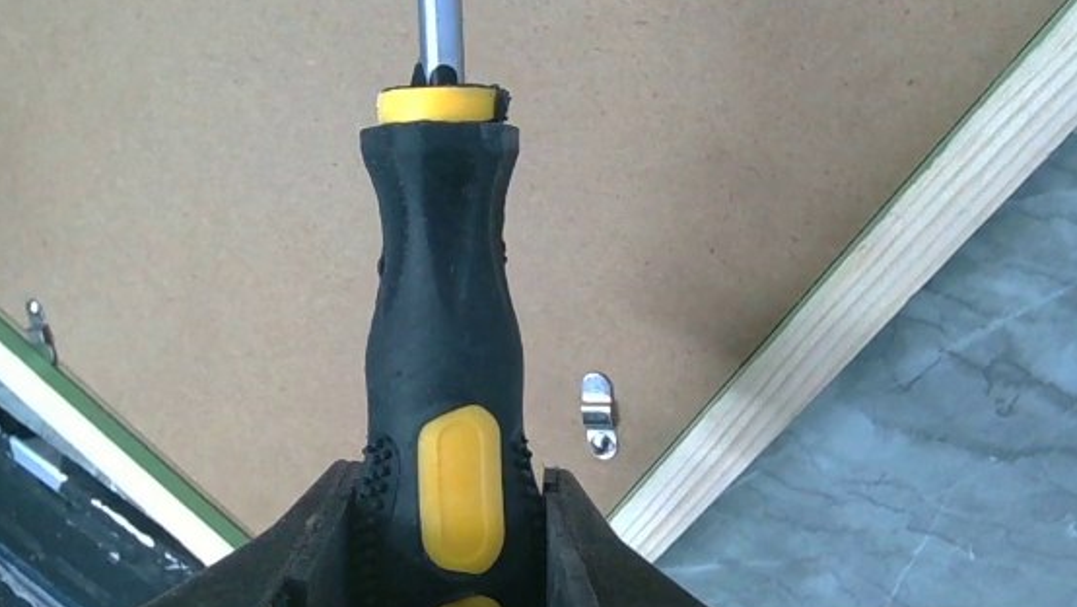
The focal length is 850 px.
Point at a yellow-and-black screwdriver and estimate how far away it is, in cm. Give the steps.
Pixel: (448, 506)
Edges: (368, 347), (520, 347)
Apparent span = 520 - 368 = 152 px
Physical span ~ 2.1 cm
Depth = focal length * physical span / apparent span = 850 * 2.1 / 152 = 11.7 cm
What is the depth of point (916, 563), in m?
0.21
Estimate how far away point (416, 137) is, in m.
0.11
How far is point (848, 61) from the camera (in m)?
0.17
